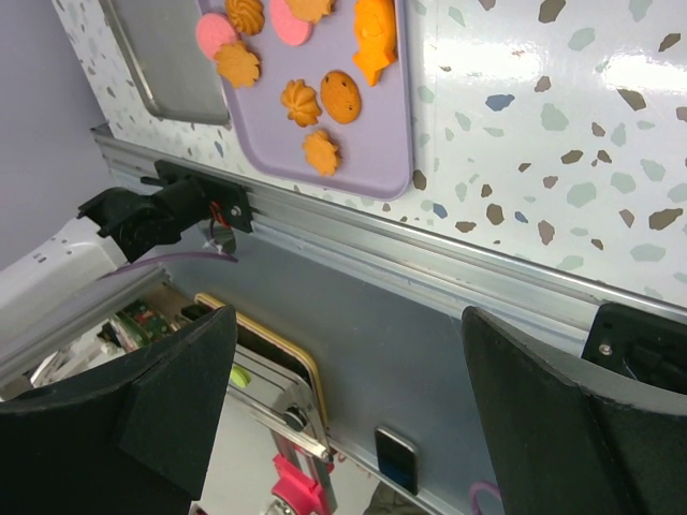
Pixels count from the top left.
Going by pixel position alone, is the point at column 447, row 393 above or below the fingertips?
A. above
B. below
B
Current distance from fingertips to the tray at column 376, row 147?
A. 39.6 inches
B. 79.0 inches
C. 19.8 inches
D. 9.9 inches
D
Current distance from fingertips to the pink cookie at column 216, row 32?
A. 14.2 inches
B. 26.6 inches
A
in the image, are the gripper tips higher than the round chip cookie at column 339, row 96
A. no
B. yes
A
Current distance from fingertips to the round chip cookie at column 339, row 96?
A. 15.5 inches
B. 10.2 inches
B
